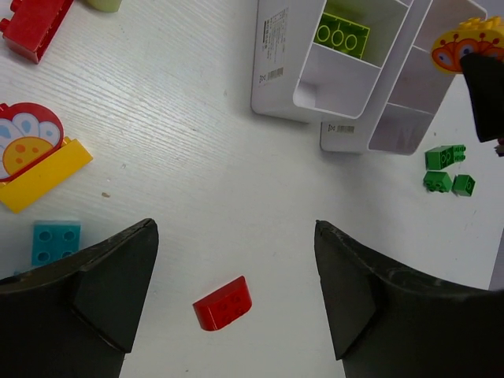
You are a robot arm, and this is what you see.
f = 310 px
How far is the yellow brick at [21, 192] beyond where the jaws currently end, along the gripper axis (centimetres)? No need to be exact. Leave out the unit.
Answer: 5
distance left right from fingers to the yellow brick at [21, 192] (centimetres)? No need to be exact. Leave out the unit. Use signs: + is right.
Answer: -15
